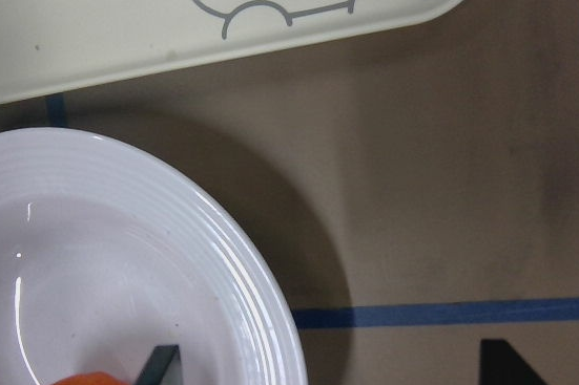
Tell me whether the jaws would still fall short of the white round plate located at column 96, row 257 once pushed 0.055 m along their axis. Return a boolean.
True
What planar nudge makes the fingers point straight at the white round plate?
Left: 0.108 m and up: 0.012 m.
